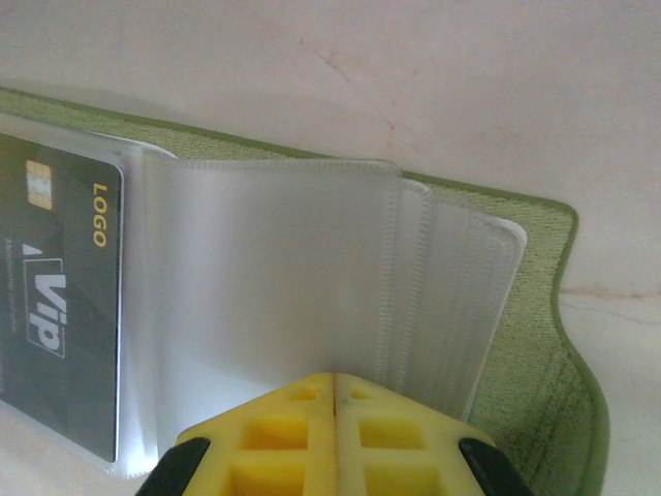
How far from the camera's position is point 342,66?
8.0cm

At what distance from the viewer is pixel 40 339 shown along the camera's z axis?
11.5cm

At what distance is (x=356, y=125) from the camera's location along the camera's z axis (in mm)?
82

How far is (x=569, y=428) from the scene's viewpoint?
8.0 centimetres

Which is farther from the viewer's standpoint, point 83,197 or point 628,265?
point 83,197

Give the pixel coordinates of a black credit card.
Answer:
[62,300]

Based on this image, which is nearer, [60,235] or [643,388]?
[643,388]

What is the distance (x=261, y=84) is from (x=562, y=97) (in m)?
0.058

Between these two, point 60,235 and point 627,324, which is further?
point 60,235

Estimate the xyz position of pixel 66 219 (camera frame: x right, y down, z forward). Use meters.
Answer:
(-0.065, -0.007, 0.100)

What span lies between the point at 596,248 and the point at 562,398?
0.031 m

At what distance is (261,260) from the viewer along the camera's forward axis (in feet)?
0.306

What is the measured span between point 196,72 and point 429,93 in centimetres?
5.2

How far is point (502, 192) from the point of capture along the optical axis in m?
0.075

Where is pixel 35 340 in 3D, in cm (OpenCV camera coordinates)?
(-8.5, 2.7, 11.6)

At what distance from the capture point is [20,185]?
0.338ft

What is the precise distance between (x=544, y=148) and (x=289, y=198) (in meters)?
0.050

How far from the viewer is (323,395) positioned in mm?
79
